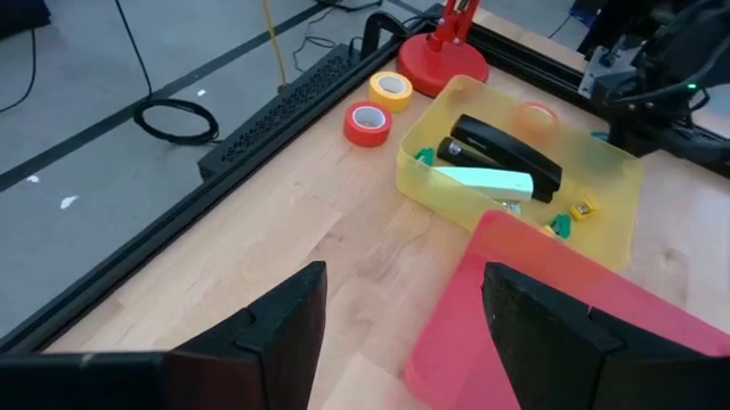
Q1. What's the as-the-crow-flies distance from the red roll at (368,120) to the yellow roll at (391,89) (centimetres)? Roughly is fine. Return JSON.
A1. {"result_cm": 9}

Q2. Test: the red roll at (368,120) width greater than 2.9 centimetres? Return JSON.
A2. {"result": true}

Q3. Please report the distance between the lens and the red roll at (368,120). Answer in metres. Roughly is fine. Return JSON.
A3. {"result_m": 0.49}

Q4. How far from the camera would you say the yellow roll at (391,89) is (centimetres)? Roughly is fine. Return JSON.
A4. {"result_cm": 54}

